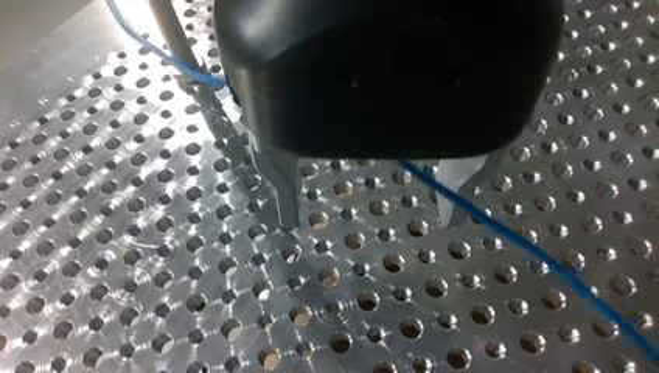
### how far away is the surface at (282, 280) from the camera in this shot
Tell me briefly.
The surface at (282, 280) sits about 20.1 cm away.

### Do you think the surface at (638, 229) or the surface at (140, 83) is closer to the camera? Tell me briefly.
The surface at (638, 229) is the nearer one.

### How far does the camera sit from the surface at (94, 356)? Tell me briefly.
It's roughly 19.4 cm from the lens.

